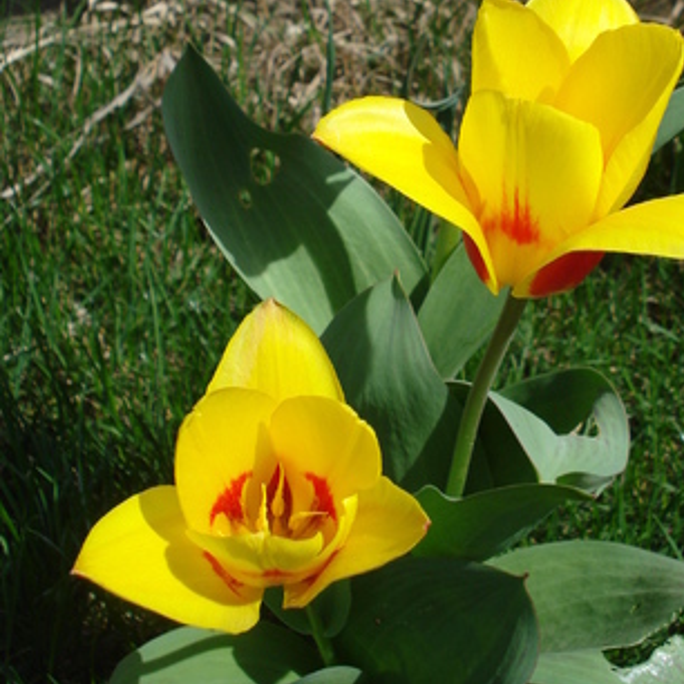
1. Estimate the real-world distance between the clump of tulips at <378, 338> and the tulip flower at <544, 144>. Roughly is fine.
The segment joining the clump of tulips at <378, 338> and the tulip flower at <544, 144> has a length of 0.11m.
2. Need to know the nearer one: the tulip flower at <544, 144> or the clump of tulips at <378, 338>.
Between the tulip flower at <544, 144> and the clump of tulips at <378, 338>, the one that comes first in depth is the tulip flower.
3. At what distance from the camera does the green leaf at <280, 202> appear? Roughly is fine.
The distance from the camera to the green leaf at <280, 202> comes out to 0.67m.
